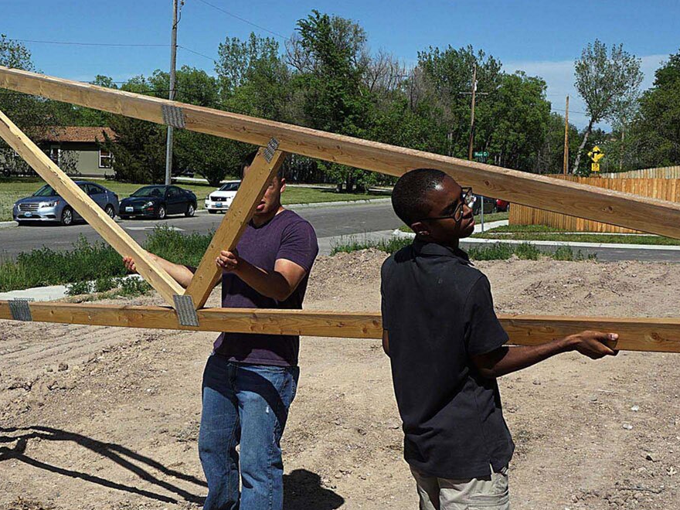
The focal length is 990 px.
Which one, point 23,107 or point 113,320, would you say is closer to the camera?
point 113,320

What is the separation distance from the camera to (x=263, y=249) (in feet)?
15.1

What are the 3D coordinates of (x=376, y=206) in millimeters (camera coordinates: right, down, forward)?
(1970, -2527, 52288)

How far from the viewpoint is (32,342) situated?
11.7 meters

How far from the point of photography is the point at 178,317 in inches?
176

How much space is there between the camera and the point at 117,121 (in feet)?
220

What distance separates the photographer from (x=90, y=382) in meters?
8.69

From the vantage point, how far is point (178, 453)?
671 centimetres

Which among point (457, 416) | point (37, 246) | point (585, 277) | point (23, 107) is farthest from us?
point (23, 107)

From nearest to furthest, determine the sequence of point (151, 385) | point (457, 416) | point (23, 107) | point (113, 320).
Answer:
1. point (457, 416)
2. point (113, 320)
3. point (151, 385)
4. point (23, 107)

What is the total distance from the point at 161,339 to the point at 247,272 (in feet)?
20.4

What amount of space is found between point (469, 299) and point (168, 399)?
5315 millimetres

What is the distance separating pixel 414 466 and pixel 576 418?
428cm

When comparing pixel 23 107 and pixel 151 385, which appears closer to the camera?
pixel 151 385

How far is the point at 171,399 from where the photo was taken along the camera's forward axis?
26.6 ft

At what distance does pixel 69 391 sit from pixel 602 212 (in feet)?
20.8

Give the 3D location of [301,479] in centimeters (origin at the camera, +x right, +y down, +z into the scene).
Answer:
(-24, 142, 620)

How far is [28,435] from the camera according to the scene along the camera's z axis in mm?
7270

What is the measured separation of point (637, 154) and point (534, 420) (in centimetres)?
6531

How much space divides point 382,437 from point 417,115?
228 ft

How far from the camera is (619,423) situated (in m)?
7.32

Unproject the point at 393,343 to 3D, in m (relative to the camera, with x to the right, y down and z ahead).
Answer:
(0.19, 0.31, 3.45)

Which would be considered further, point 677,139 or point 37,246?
point 677,139
